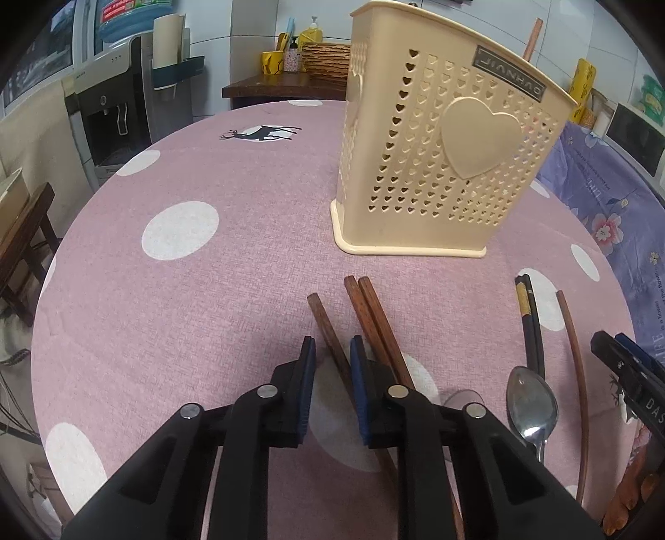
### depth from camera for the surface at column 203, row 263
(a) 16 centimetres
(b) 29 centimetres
a

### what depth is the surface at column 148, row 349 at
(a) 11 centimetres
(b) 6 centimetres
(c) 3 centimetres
a

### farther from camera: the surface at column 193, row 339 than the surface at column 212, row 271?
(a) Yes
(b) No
b

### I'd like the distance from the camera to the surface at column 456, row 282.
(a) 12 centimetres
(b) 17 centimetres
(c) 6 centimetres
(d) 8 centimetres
b

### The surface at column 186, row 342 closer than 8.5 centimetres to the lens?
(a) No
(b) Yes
a

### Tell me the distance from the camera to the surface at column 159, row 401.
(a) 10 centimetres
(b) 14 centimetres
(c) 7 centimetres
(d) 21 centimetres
a

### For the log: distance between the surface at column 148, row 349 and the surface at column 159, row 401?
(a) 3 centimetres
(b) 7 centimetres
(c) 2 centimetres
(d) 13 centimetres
a

